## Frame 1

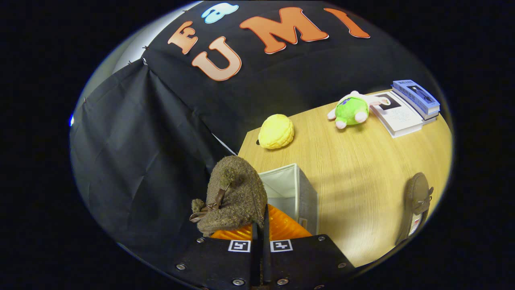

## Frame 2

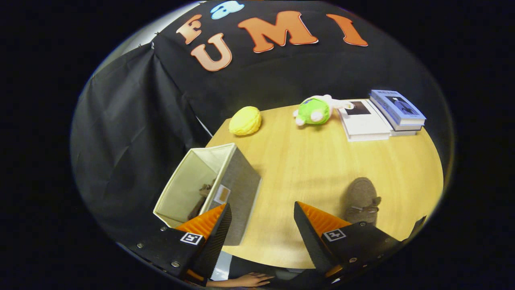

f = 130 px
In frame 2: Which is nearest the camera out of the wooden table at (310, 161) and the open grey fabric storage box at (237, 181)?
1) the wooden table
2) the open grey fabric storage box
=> 2
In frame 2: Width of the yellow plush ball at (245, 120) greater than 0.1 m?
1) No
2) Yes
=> 2
